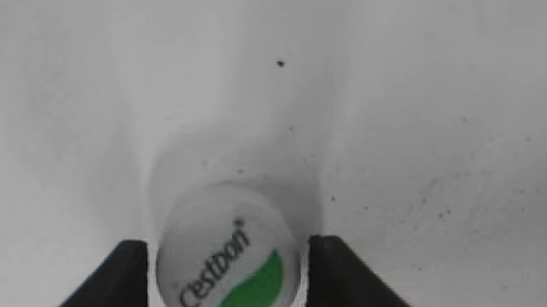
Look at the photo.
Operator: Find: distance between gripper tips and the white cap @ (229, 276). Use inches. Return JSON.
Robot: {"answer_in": 0.5}
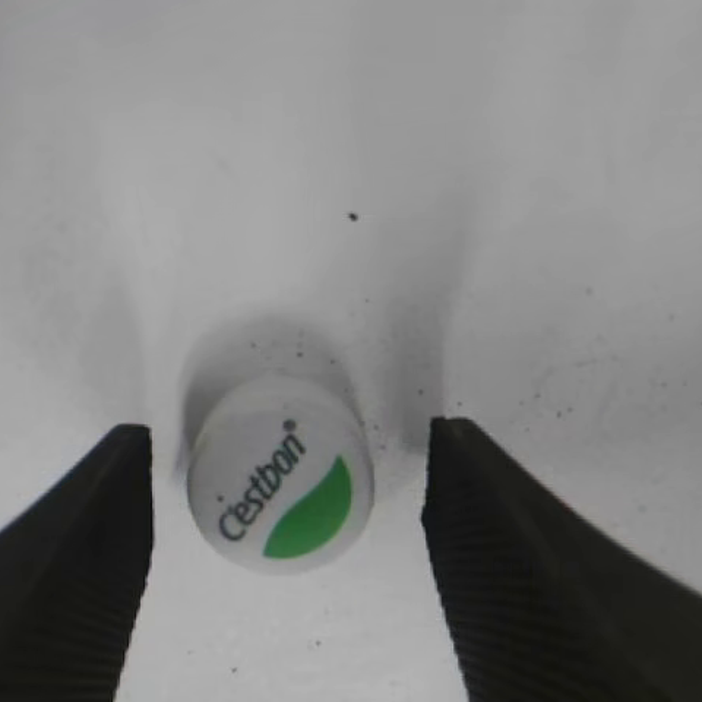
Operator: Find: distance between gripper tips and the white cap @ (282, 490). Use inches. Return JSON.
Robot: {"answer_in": 0.4}
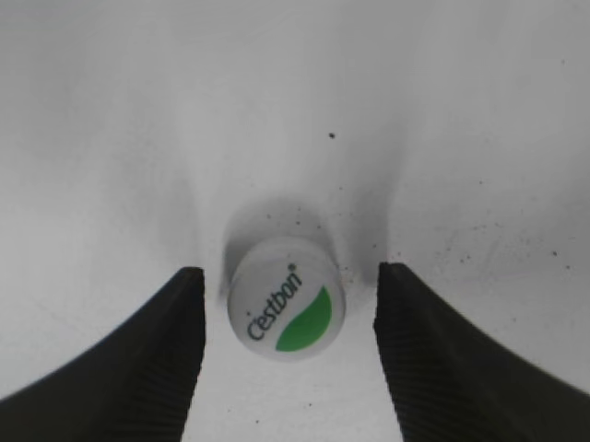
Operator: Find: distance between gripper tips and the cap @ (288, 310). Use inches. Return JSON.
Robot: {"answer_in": 0.4}
